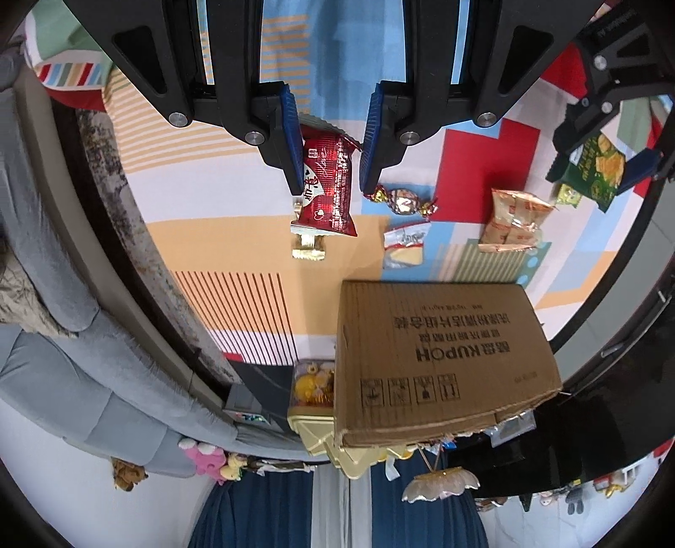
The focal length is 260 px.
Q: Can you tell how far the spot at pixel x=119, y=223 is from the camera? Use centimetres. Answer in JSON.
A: {"estimate_cm": 67.0}
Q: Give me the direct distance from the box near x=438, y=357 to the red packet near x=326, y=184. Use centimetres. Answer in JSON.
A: {"estimate_cm": 17.5}
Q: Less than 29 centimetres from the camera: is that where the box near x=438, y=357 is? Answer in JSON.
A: {"estimate": true}
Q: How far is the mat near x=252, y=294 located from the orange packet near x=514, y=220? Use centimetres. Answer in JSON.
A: {"estimate_cm": 27.9}
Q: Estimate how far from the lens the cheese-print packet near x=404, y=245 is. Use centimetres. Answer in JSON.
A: {"estimate_cm": 22.6}
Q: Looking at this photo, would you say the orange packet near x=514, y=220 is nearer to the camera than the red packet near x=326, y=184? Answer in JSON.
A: {"estimate": false}
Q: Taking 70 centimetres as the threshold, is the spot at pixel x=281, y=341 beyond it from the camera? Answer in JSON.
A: {"estimate": false}
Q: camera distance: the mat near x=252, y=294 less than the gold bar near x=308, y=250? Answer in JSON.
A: {"estimate": false}
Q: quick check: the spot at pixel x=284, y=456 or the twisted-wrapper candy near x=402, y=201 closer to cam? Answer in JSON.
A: {"estimate": "twisted-wrapper candy near x=402, y=201"}
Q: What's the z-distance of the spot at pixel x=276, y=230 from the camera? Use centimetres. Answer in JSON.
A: {"estimate_cm": 23.0}
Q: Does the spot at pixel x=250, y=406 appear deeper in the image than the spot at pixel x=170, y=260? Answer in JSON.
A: {"estimate": true}
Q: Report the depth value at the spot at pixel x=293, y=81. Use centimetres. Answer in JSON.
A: {"estimate_cm": 14.6}
